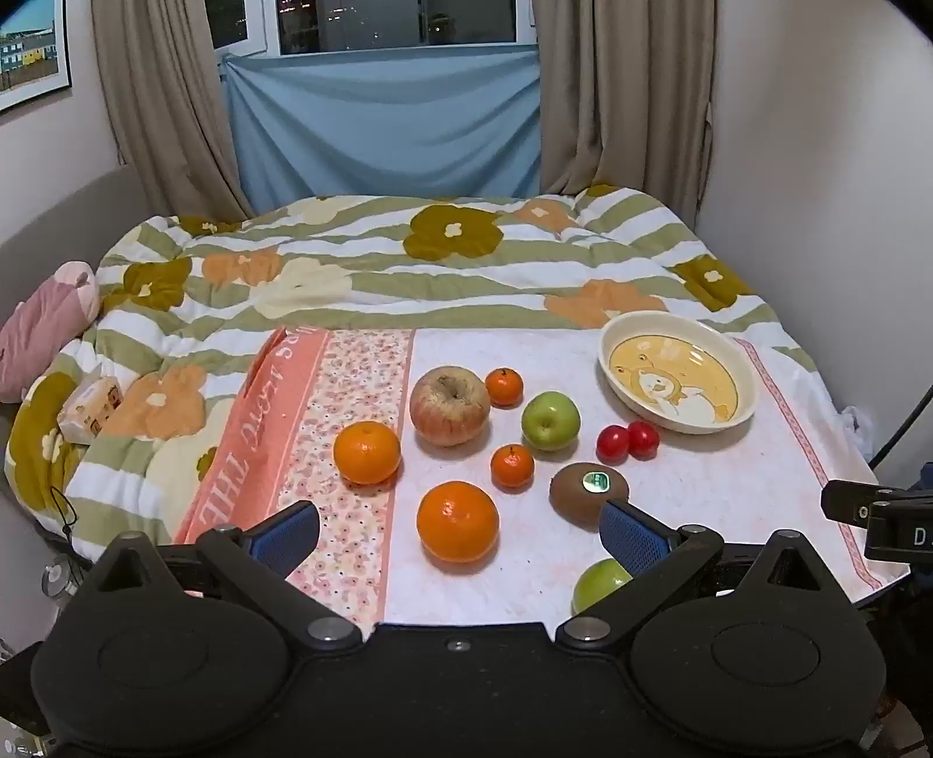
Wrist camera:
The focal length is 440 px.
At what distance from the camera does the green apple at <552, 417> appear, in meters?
0.37 meters
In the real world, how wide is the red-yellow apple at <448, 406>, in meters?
0.07 meters
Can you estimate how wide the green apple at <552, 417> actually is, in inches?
2 inches
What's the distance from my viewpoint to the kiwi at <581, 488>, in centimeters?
33 centimeters
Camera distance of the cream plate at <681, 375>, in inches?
18 inches
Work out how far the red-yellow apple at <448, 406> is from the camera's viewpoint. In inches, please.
14 inches
